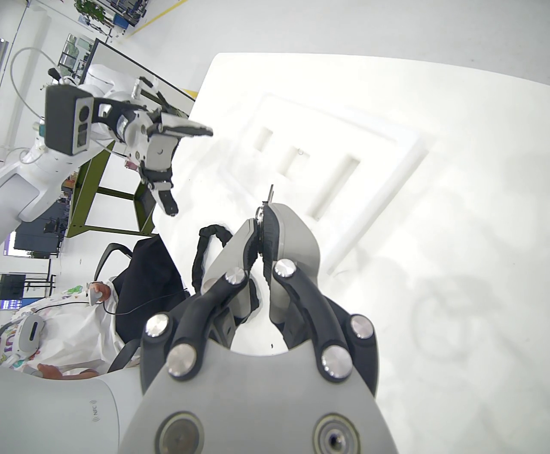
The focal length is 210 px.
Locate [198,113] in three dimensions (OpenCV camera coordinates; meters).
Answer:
(-0.206, -0.328, 0.615)

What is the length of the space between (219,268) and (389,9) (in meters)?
1.471

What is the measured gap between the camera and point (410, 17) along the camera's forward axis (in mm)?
826

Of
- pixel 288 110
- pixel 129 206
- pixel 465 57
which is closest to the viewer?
pixel 288 110

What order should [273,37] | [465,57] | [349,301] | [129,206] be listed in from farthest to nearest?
[129,206], [273,37], [465,57], [349,301]

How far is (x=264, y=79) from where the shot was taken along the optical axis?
1.439ft

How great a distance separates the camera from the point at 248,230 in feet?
0.383

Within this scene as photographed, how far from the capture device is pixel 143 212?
1.253 meters

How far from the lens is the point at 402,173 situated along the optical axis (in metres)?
0.236

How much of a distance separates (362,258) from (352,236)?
0.129 ft

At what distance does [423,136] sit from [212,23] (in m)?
2.723

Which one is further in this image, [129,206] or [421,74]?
[129,206]

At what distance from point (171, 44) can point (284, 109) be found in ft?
10.873

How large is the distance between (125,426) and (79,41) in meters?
6.724

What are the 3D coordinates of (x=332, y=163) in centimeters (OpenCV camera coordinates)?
(9.2, -8.1, 28.5)

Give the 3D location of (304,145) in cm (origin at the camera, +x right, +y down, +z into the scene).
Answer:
(6.0, -11.9, 32.0)

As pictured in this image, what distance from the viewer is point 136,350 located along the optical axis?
68.5 cm

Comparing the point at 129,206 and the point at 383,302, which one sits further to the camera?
the point at 129,206

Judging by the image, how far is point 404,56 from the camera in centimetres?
83.0

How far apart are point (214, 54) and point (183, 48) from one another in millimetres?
824

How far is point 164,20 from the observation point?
297.1cm

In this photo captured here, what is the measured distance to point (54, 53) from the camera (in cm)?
388.1
